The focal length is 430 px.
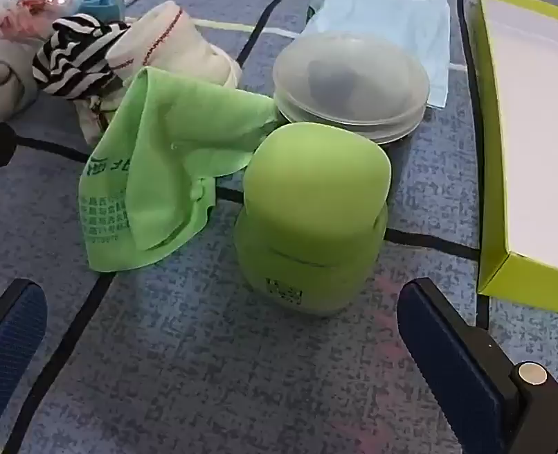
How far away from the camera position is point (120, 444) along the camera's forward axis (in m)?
0.14

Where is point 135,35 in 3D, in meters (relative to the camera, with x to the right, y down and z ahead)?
(-0.065, -0.087, 0.173)

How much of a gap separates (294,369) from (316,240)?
0.06 meters

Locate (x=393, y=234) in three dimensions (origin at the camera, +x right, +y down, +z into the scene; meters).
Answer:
(0.054, 0.005, 0.196)

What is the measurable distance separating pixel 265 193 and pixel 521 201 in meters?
0.15

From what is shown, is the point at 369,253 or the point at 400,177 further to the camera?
the point at 400,177

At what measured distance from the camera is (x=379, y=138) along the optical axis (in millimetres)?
160

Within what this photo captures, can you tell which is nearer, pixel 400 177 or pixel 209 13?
pixel 400 177

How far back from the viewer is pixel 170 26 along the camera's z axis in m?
0.17

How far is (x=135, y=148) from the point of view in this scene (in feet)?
0.49

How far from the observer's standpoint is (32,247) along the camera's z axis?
0.18 m

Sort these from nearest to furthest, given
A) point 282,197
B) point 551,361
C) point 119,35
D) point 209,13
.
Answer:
point 282,197 < point 551,361 < point 119,35 < point 209,13

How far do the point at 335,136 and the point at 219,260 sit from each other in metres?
0.08

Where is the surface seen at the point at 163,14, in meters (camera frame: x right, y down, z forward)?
(-0.051, -0.095, 0.169)

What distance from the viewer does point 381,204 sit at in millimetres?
133

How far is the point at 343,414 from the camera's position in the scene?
14.8 cm

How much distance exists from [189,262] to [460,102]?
197mm

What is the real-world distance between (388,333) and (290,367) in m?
0.04

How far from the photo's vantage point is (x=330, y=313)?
0.17 meters

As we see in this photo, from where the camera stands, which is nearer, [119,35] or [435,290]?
[435,290]

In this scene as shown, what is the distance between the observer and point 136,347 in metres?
0.16

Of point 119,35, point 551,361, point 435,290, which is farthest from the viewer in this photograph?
point 119,35

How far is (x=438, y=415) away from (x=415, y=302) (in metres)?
0.08
